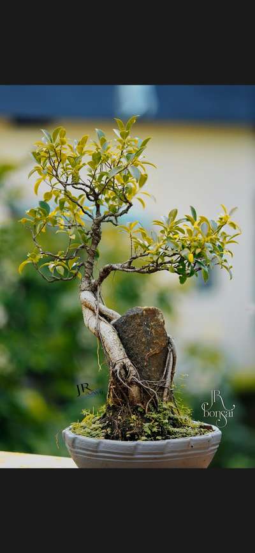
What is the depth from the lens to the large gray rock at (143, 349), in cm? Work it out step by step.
Edges: (128, 310), (161, 379)
True span across the line of sight ≈ 13.3 cm
Apparent span = √((161 − 128)² + (379 − 310)²) = 76 px
Focal length ≈ 1790 px
Distance from the camera = focal length × true span / apparent span = 1790 × 13.3 / 76 = 313.2 cm
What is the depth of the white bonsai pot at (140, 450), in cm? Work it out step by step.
Edges: (65, 445), (220, 443)
True span across the line of sight ≈ 25.9 cm
Apparent span = √((220 − 65)² + (445 − 443)²) = 155 px
Distance from the camera = focal length × true span / apparent span = 1790 × 25.9 / 155 = 299.1 cm
